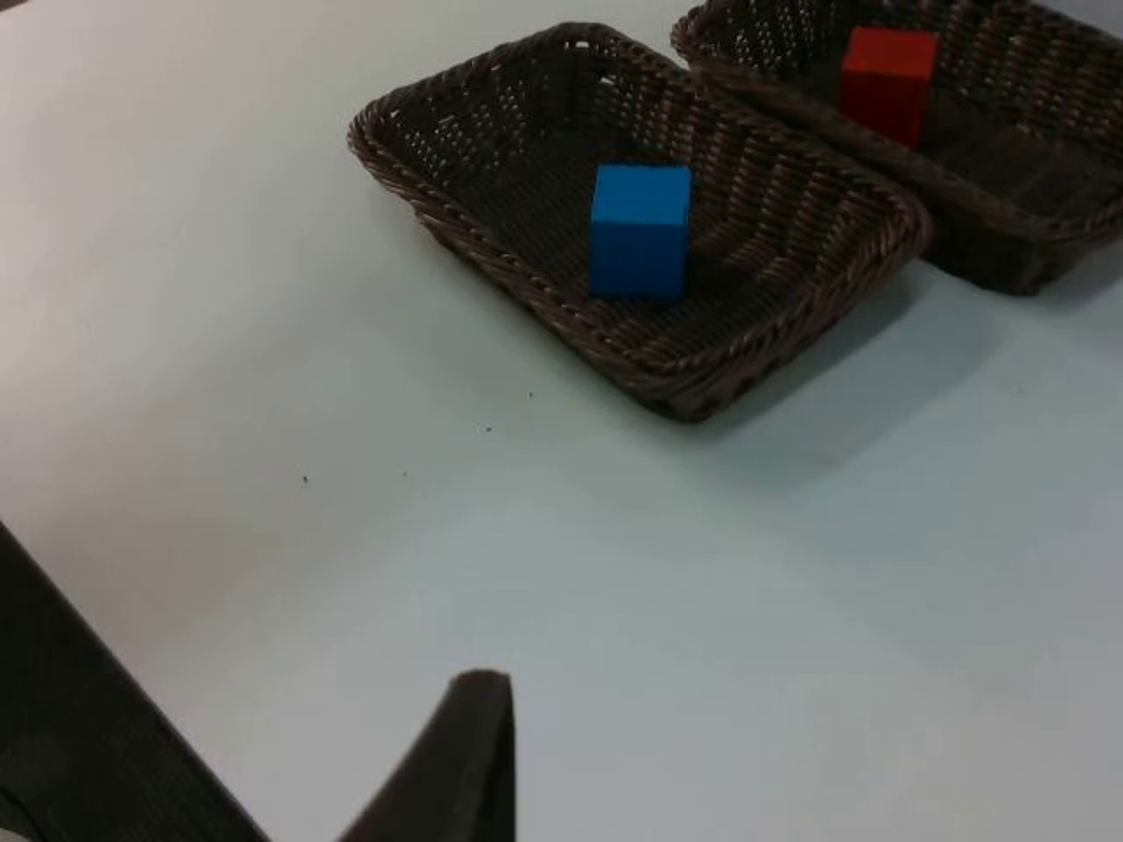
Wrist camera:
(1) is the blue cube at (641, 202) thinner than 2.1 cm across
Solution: No.
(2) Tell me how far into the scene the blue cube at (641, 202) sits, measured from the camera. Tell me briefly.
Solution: About 55.0 cm.
